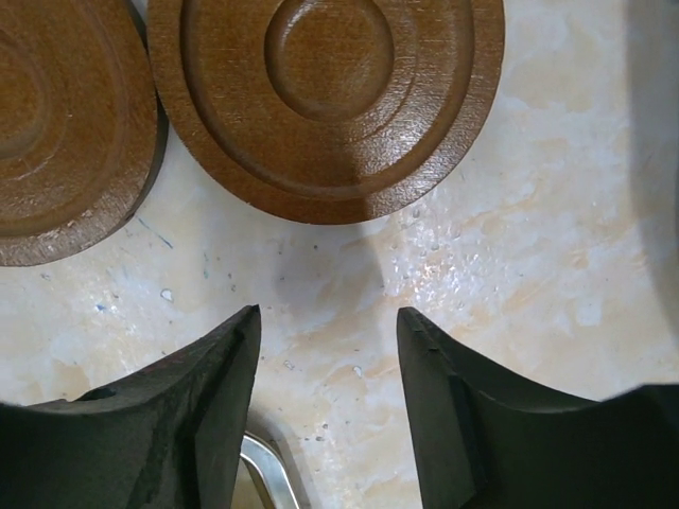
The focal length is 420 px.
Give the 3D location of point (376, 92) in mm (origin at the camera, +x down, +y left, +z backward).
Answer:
(-54, -12, -134)

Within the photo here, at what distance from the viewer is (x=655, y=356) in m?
0.19

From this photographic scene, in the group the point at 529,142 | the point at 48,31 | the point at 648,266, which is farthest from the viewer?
the point at 648,266

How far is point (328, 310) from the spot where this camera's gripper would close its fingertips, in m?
0.02

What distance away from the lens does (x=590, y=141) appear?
0.512 ft

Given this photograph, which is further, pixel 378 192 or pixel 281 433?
pixel 281 433

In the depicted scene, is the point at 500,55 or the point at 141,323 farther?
the point at 141,323

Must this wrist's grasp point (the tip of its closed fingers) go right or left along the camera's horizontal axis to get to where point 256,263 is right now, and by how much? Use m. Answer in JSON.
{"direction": "left", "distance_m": 0.028}

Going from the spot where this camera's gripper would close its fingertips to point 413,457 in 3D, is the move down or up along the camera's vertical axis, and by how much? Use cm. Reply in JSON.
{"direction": "down", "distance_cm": 7.6}

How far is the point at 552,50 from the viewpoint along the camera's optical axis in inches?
5.66

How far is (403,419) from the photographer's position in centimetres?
19.1

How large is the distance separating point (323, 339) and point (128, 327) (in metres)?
0.08

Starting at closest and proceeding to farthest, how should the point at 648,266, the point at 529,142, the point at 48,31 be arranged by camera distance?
the point at 48,31, the point at 529,142, the point at 648,266

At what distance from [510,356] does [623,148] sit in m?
0.10

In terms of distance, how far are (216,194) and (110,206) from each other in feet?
0.11

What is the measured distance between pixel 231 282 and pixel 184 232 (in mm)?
26

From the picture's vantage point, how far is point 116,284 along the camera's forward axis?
156 mm

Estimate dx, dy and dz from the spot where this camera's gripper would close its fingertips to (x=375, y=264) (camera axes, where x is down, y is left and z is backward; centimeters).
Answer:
(-1.8, -1.8, -1.5)

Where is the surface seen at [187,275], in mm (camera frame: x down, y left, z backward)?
(7, 58, -158)

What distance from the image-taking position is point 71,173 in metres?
0.13

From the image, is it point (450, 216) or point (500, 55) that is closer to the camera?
point (500, 55)

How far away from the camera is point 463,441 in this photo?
3.00 inches

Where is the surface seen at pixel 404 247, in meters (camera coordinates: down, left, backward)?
(-0.004, -0.026, -0.163)

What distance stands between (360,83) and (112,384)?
4.30 inches

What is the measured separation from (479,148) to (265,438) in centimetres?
15.2

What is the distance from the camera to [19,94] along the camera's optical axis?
0.415ft

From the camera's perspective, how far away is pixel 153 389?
7.5cm
